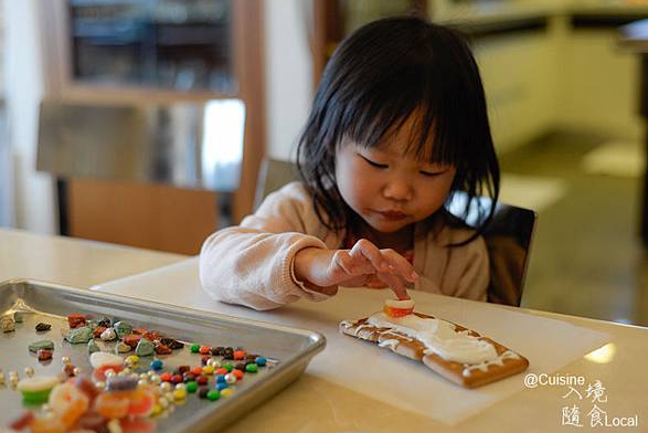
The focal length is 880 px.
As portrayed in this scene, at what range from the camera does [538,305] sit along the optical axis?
2.75 metres

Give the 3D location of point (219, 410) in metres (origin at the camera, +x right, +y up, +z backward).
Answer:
(-0.07, -0.14, -0.62)

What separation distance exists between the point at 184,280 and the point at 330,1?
1908 millimetres

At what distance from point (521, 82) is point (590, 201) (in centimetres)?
110

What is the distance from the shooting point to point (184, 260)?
113cm

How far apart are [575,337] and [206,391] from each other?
37 cm

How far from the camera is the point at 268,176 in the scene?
1327 millimetres

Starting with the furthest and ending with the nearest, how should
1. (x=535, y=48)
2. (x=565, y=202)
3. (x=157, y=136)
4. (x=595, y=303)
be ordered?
1. (x=535, y=48)
2. (x=565, y=202)
3. (x=595, y=303)
4. (x=157, y=136)

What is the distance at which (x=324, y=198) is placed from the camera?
3.89 ft

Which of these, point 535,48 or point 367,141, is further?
point 535,48

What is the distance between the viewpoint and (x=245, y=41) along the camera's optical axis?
291cm

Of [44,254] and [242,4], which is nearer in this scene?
[44,254]

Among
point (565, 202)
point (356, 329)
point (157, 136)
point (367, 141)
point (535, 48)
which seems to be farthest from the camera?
point (535, 48)

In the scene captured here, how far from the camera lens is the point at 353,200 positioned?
105 cm

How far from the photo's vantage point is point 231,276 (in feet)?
3.05

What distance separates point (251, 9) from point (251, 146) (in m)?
0.45

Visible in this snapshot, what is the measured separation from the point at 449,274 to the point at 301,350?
52 cm

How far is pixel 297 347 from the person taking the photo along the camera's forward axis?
0.75 m

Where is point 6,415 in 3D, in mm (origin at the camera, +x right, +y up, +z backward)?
(-234, -147, -648)

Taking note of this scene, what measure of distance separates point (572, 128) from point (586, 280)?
3.01 meters

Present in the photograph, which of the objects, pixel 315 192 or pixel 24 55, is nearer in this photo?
pixel 315 192

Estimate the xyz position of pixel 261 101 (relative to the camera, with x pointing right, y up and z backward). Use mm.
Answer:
(-209, 383, -2927)

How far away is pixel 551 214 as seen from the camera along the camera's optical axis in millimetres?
3973
